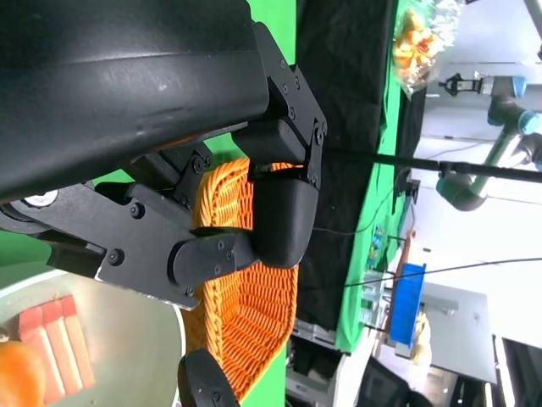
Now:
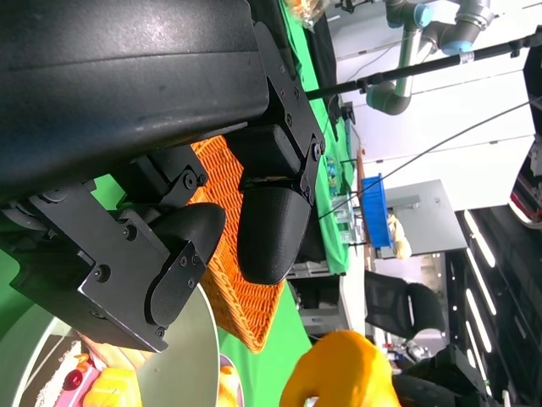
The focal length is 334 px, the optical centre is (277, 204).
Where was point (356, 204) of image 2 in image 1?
[388, 285]
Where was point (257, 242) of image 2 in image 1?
moved
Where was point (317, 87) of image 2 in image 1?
[393, 153]
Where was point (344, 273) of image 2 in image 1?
[348, 353]
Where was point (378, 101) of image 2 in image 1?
[448, 190]
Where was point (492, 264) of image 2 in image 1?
[510, 405]
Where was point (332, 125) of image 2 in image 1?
[394, 196]
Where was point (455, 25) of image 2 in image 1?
out of view
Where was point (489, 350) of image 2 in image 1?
out of view
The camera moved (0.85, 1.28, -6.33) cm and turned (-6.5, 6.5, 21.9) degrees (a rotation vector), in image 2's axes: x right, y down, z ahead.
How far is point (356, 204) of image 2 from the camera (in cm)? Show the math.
Same point in image 1: (388, 285)
Lens distortion: small
Corrected for the turn = (388, 285) rotated by (6.5, -6.5, -21.9) degrees = (361, 207)
Disparity in x = 361 - 356 = 5 px, too small to triangulate
Depth ~ 120.5 cm
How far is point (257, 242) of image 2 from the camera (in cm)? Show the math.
Same point in image 1: it moved, so can't triangulate
Depth ~ 11.5 cm
